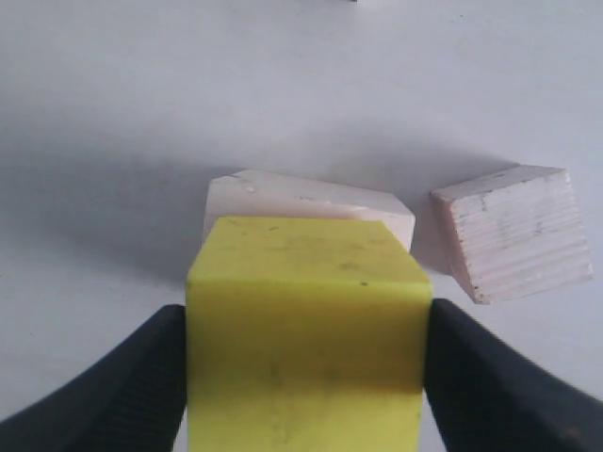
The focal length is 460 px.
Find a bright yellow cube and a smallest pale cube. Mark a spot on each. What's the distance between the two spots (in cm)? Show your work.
Bright yellow cube: at (308, 310), depth ≈ 10.4 cm
Smallest pale cube: at (512, 228), depth ≈ 20.1 cm
Difference in the image plane ≈ 9.0 cm
Depth difference = 20.1 − 10.4 = 9.7 cm
Distance = √(difference in the image plane² + depth difference²) = √(9.0² + 9.7²) = 13.2 cm
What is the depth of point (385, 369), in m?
0.108
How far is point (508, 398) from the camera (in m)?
0.074
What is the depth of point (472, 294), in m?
0.209
